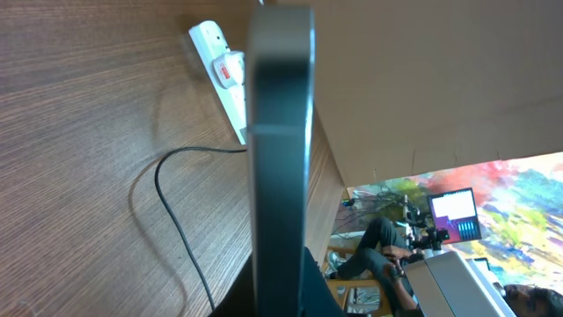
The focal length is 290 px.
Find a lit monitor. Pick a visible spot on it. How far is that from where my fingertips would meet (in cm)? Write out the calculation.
Where the fingertips would meet: at (279, 260), depth: about 9.5 cm
Lit monitor: at (453, 211), depth: about 230.2 cm
Ahead = object depth - fingertip depth = 230.2 - 9.5 = 220.7 cm
Right of the fingertips: about 139.3 cm
Down from the fingertips: about 39.4 cm
Straight-line distance = sqrt(ahead^2 + right^2 + down^2) = sqrt(220.7^2 + 139.3^2 + 39.4^2) = 263.9 cm
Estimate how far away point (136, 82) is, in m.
0.341
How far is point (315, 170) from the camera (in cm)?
77.4
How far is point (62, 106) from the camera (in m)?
0.266
